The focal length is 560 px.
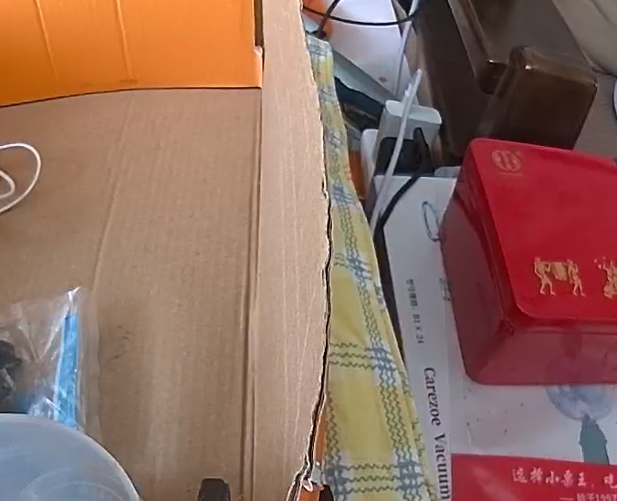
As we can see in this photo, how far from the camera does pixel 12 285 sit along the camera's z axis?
0.688 feet

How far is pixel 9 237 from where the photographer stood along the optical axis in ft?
0.740

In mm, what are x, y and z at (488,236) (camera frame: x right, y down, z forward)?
(89, -9, 271)

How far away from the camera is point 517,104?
0.401m

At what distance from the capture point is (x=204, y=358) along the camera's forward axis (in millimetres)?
194

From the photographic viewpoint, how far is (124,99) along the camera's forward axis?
28.6 centimetres

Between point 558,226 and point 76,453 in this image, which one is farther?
point 558,226

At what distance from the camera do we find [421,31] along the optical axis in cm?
61.1

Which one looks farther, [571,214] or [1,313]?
[571,214]

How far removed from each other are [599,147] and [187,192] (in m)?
0.531

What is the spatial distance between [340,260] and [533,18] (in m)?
0.351

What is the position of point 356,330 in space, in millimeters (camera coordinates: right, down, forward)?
(18, 30, 212)

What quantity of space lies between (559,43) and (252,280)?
0.360 m

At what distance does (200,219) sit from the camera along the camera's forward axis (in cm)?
23.5

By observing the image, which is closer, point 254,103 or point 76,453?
point 76,453

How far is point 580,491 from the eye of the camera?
0.830ft

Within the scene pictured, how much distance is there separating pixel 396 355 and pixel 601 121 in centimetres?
56.3

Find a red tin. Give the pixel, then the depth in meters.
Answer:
[594,258], 0.257 meters
